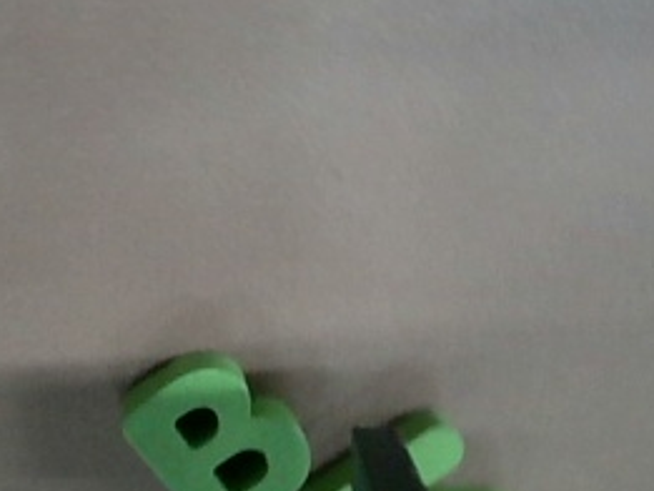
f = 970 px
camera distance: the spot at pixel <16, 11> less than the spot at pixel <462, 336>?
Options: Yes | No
Yes

